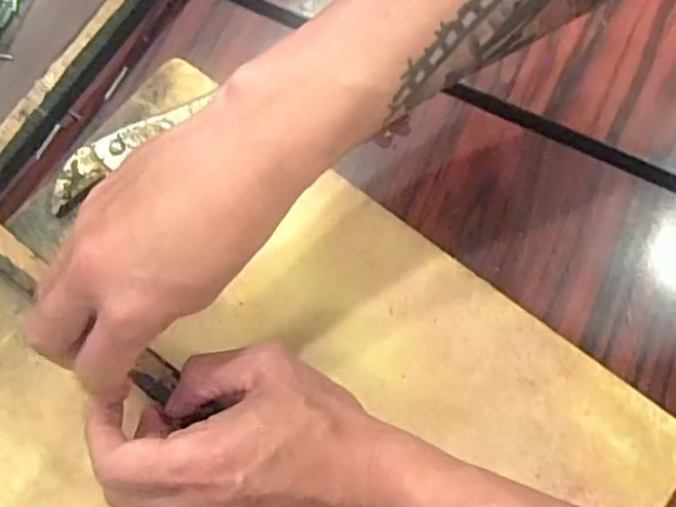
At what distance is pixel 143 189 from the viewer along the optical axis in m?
0.252

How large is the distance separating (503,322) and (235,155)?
0.183 metres

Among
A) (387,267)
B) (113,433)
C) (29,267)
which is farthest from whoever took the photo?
(387,267)

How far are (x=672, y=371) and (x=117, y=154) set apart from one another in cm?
32.2

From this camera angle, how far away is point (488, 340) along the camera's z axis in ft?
1.181

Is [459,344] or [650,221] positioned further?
[650,221]

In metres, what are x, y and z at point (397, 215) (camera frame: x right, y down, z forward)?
(0.033, -0.022, 0.381)

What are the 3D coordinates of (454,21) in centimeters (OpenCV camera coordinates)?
(4.4, -8.8, 25.8)

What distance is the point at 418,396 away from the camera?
1.156 feet

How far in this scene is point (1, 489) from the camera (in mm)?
320

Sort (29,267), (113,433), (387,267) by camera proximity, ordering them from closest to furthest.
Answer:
(113,433), (29,267), (387,267)

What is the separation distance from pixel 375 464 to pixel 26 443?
177mm

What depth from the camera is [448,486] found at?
0.844 feet

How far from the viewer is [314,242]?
37.2cm

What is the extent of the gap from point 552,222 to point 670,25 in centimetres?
15.1

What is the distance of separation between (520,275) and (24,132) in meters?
0.285

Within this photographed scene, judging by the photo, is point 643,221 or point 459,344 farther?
point 643,221

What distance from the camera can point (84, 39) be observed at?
372mm

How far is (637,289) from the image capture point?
389mm

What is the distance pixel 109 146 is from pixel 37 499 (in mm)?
184

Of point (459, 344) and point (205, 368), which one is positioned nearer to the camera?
point (205, 368)

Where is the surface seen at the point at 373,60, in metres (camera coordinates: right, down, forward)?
(0.013, -0.072, 0.252)

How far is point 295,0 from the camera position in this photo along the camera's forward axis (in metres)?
0.408
